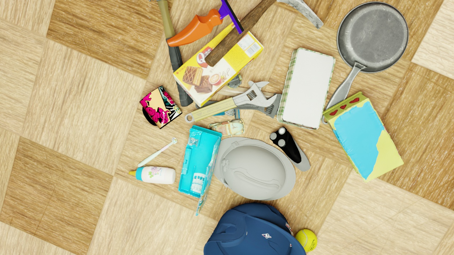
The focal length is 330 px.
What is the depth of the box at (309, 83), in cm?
87.8
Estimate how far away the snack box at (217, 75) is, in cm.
87.2
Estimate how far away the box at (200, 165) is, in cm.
92.9
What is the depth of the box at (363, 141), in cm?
88.9
